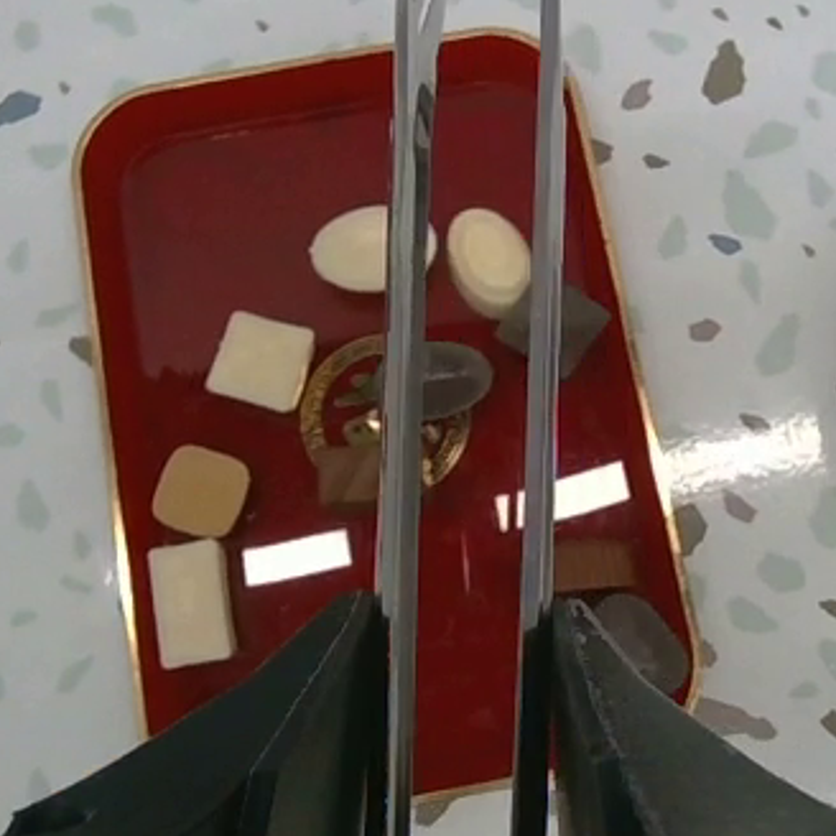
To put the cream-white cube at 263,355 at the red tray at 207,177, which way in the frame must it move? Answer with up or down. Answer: up
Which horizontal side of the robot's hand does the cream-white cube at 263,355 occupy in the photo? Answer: left
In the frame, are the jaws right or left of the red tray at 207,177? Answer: right
